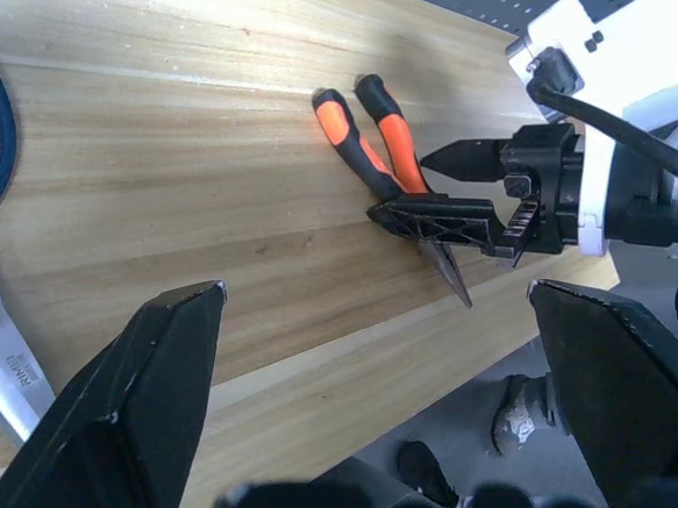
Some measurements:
<question>the depth at the point at (580,35)? (in cm)</question>
<answer>18.3 cm</answer>
<question>the depth at the point at (530,86)? (in cm)</question>
<answer>18.7 cm</answer>
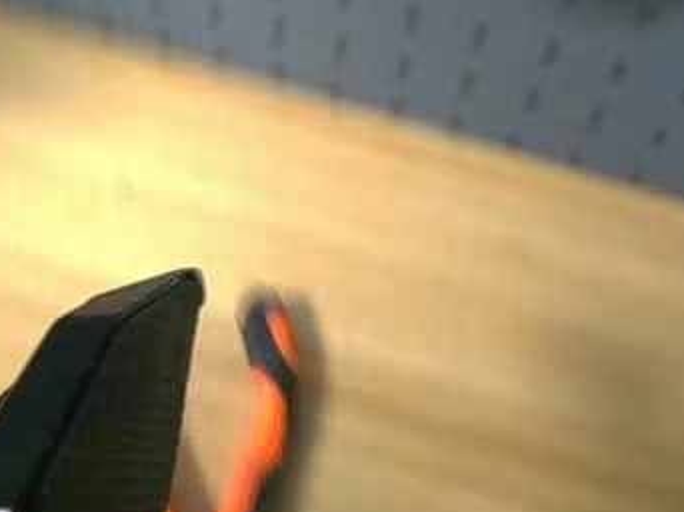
<question>the depth at the point at (533,43)? (in cm)</question>
<answer>25.6 cm</answer>
<question>the depth at the point at (485,261)? (in cm)</question>
<answer>28.4 cm</answer>
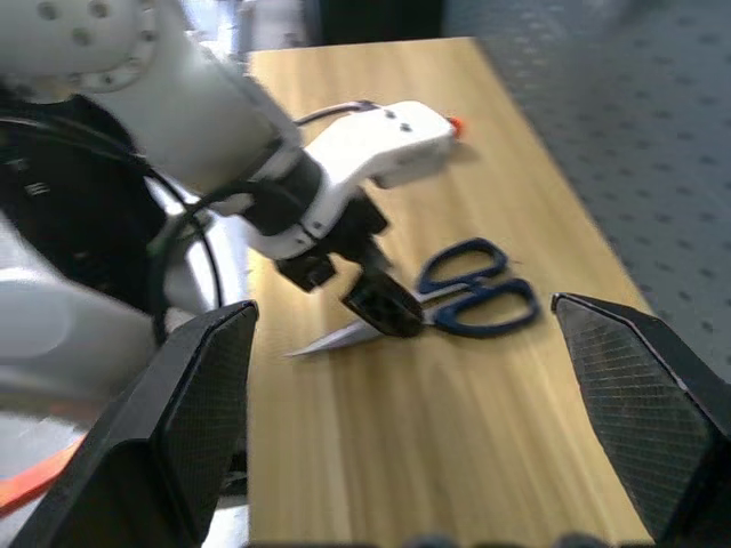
<question>the depth at the point at (83,450)? (in cm)</question>
<answer>6.0 cm</answer>
<question>the depth at the point at (584,348)? (in cm)</question>
<answer>9.4 cm</answer>
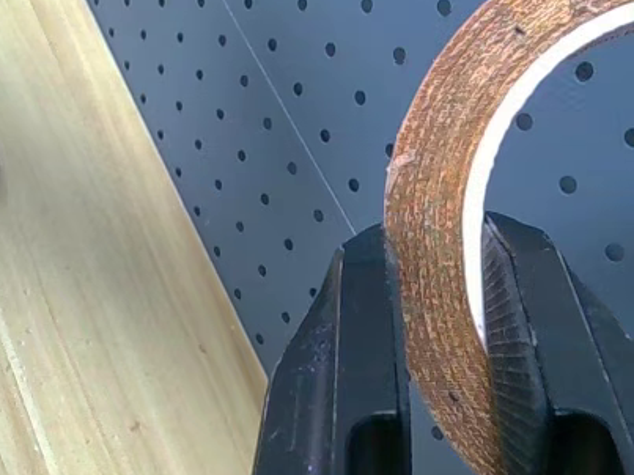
<question>the depth at the point at (123,371)? (in cm)</question>
<answer>27.0 cm</answer>
<question>the depth at the point at (604,121)? (in cm)</question>
<answer>15.7 cm</answer>
